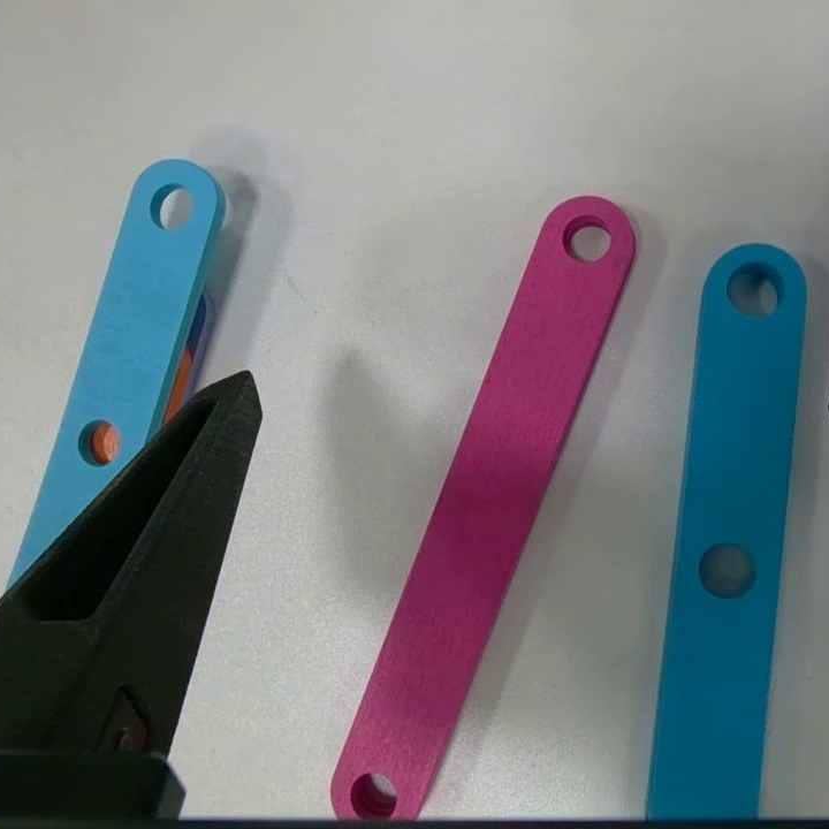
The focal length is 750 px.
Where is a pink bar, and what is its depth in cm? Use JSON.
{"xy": [567, 297], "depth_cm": 14.0}
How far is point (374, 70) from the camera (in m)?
0.158
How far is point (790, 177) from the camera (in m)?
0.141
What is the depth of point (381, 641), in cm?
14.8
